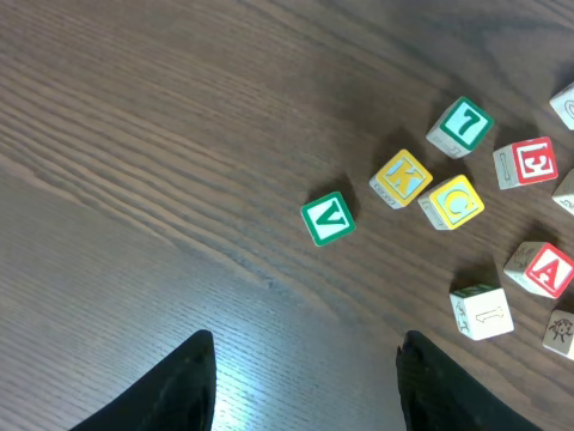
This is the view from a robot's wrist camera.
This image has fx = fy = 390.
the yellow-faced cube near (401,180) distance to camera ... 10.7 in
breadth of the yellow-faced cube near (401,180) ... 1.3 in
